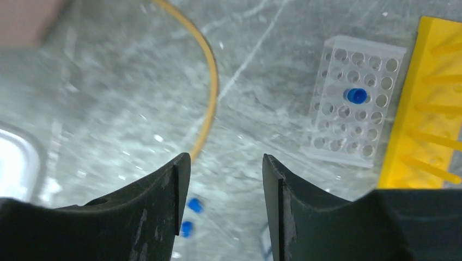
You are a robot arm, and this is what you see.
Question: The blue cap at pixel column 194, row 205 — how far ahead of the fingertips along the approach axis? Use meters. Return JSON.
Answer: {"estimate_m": 0.035}

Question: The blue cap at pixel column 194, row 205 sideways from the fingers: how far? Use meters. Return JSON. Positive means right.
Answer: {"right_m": -0.045}

